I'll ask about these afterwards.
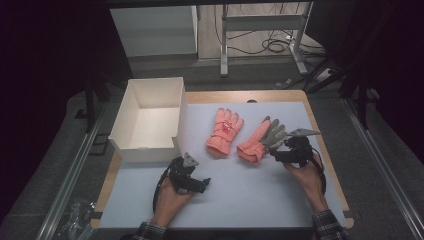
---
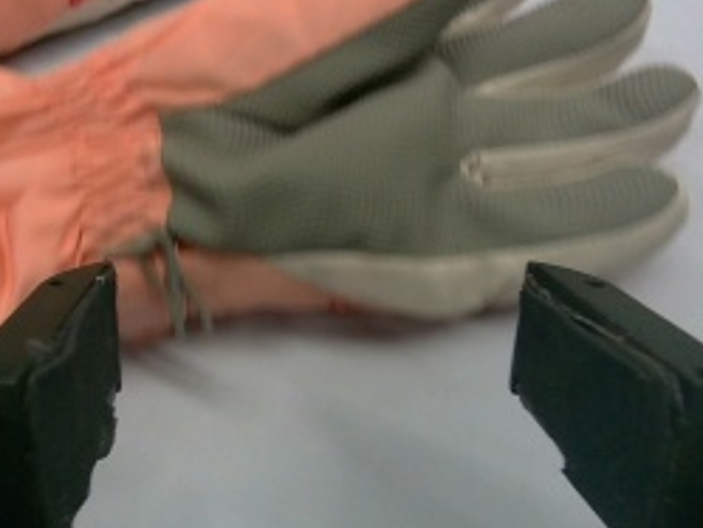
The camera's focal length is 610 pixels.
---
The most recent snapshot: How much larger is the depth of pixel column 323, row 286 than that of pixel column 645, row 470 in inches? 2.7 inches
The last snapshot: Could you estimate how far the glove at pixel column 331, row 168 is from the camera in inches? 5.4 inches
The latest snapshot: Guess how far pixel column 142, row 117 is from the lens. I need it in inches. 5.6 inches
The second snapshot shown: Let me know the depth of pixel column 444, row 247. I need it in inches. 5.6 inches
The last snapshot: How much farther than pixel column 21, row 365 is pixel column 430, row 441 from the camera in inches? 3.3 inches
